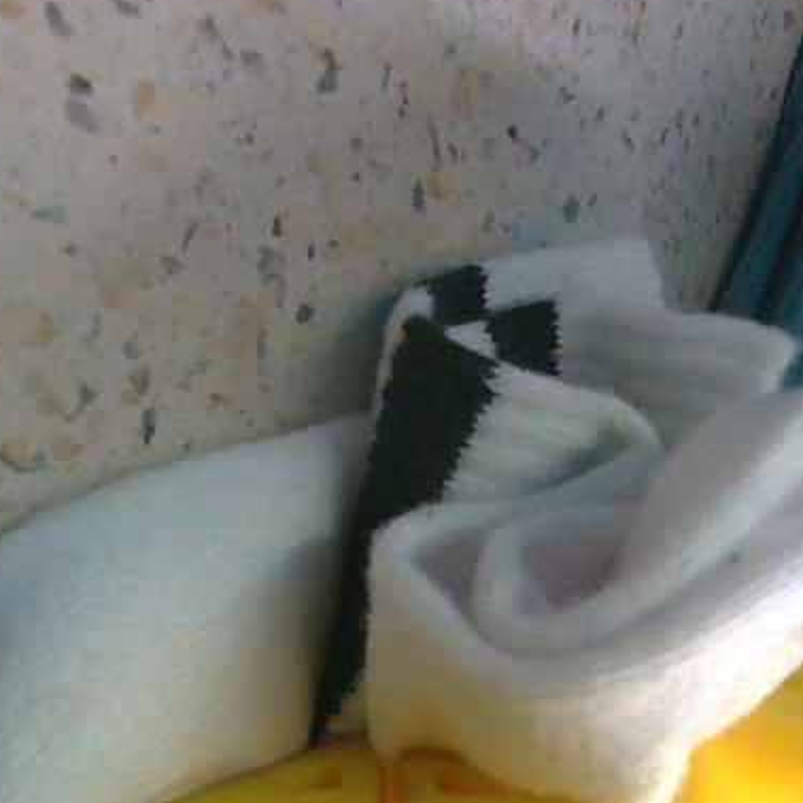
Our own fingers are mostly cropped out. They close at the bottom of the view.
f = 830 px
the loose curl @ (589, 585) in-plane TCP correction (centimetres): right by 1.7, up by 3.2
